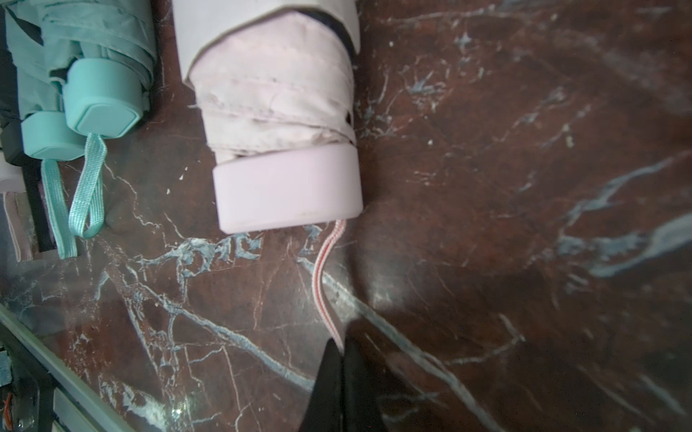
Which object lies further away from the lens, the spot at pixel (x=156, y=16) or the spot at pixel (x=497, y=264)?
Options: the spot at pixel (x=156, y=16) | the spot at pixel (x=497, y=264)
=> the spot at pixel (x=156, y=16)
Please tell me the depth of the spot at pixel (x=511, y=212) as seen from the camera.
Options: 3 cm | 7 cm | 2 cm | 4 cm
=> 7 cm
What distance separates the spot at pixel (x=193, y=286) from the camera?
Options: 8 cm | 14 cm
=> 14 cm
